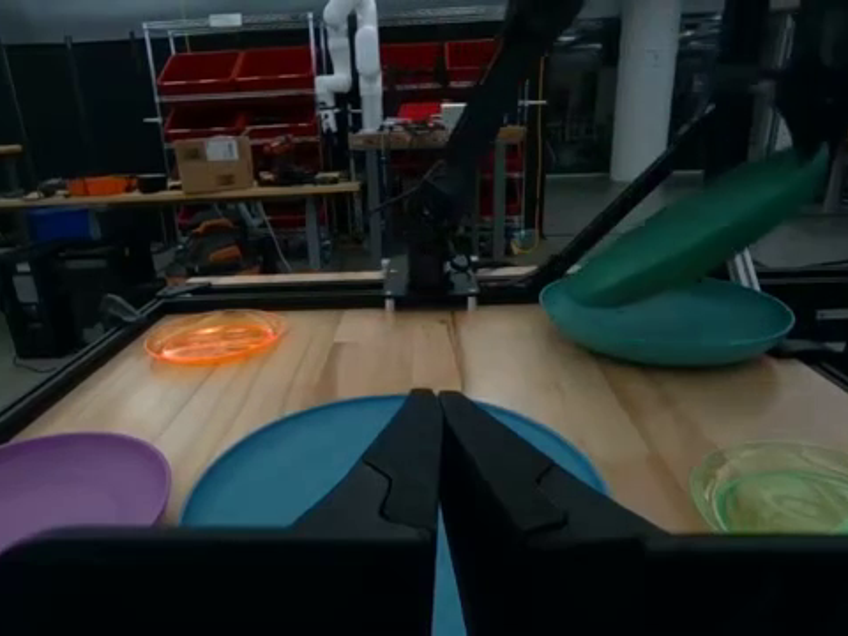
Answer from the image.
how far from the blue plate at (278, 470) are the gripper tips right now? 31.7cm
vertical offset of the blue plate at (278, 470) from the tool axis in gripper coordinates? down: 17.8cm
